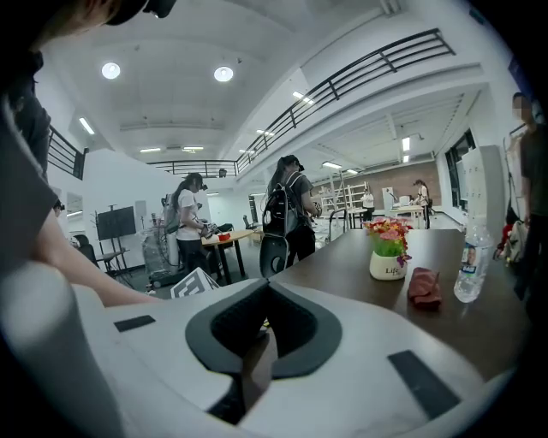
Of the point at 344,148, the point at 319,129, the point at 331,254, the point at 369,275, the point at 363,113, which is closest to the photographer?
the point at 369,275

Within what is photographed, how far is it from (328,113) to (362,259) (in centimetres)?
268.3

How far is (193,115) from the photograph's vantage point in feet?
13.632

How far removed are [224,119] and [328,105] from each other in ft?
16.220

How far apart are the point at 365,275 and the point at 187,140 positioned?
27.148ft

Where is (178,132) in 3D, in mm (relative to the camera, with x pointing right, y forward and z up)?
(-4484, 4740, 4099)

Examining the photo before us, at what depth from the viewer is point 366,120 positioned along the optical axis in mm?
1673

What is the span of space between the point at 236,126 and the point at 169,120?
119.51 inches

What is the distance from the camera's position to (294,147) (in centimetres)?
281.7

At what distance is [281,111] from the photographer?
14.778ft

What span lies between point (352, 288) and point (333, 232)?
1.648 metres

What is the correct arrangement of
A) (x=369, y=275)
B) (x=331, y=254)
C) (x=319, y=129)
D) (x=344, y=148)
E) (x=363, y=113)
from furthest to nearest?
(x=344, y=148) > (x=319, y=129) > (x=363, y=113) > (x=331, y=254) > (x=369, y=275)

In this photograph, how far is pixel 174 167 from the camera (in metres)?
4.394

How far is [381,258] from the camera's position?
300 millimetres

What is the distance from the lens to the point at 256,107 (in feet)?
12.344

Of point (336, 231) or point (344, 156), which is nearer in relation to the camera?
point (336, 231)

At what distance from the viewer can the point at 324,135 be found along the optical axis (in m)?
2.248

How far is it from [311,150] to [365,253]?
3.254 metres

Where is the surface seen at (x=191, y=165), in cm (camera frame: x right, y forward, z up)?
(-342.7, 478.5, 220.5)

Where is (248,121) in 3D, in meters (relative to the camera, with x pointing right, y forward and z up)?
(-0.915, 4.437, 3.858)

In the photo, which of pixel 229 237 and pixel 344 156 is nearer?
pixel 229 237

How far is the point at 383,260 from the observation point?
294mm

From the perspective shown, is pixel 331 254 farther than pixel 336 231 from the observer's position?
No
